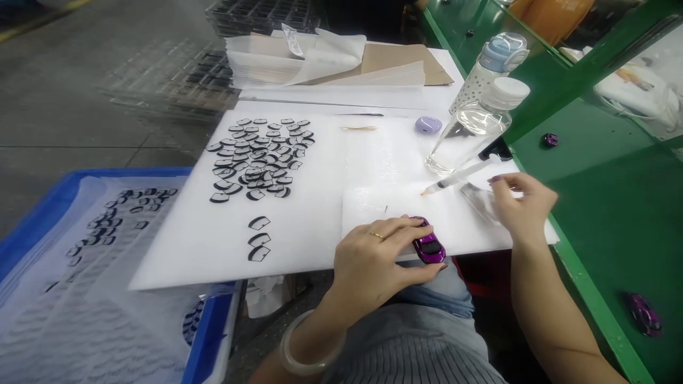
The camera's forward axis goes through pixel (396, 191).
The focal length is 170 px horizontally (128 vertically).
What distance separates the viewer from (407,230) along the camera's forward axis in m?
0.176

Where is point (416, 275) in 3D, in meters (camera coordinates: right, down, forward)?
(0.020, 0.112, 0.170)

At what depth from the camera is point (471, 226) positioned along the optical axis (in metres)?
0.286

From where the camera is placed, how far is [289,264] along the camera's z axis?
0.216 meters

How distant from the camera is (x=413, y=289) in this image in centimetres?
34.7

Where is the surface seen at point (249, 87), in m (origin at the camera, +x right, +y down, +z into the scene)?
(-0.325, -0.306, 0.373)

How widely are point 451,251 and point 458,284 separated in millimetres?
203

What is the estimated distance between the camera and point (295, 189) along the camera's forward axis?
0.864ft

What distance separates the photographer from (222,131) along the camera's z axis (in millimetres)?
299

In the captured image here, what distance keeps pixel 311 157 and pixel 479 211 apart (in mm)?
316

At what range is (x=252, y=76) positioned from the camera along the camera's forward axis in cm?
37.3

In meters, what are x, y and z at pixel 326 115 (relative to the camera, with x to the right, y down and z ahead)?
(-0.148, -0.211, 0.355)

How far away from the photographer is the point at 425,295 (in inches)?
13.51

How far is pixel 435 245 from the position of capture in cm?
19.9

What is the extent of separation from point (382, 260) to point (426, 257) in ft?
0.212

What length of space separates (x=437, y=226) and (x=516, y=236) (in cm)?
10.6
